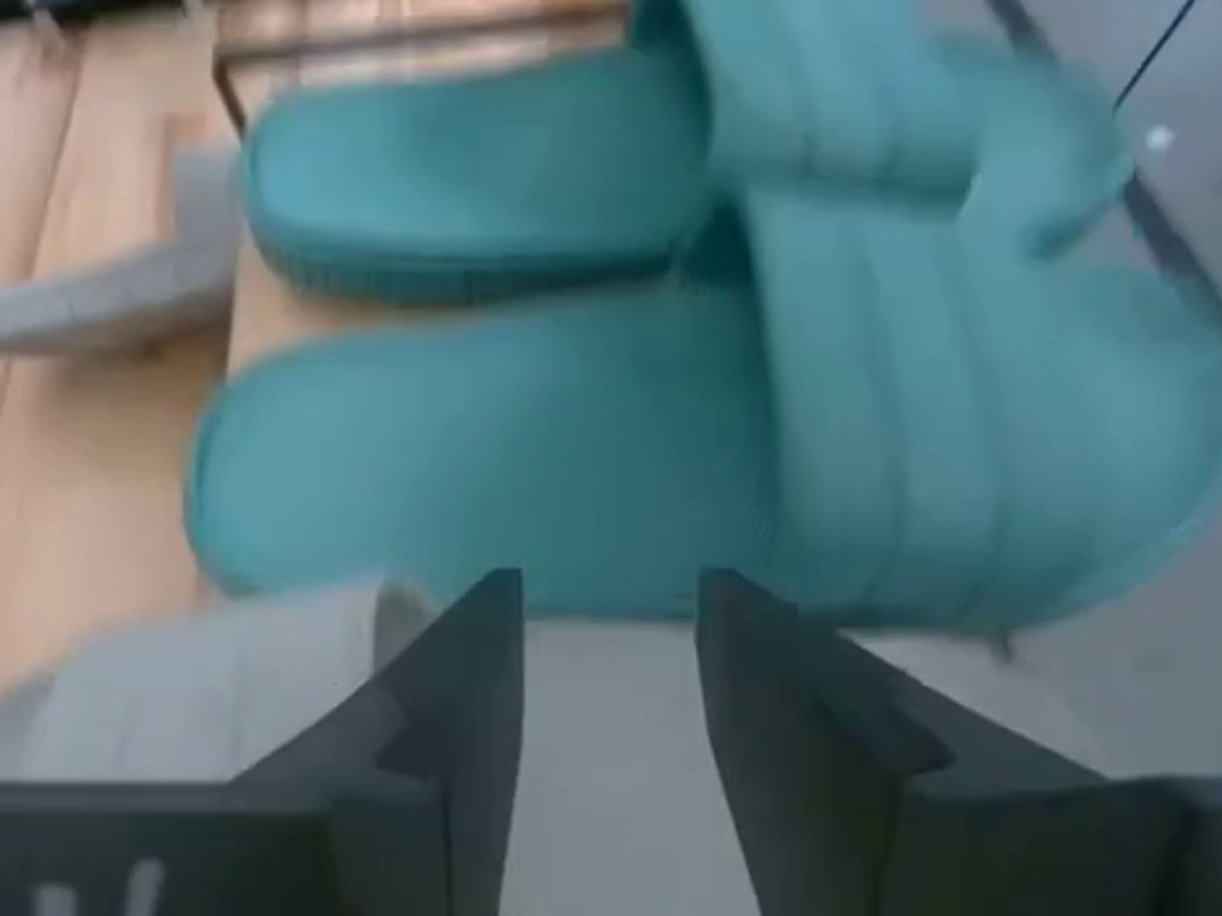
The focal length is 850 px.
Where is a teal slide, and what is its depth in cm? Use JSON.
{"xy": [503, 184], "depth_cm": 25.3}
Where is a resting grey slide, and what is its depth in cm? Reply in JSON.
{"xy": [103, 310], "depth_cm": 38.5}
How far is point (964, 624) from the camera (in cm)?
18.2
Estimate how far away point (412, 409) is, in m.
0.218
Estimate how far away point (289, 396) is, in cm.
22.2
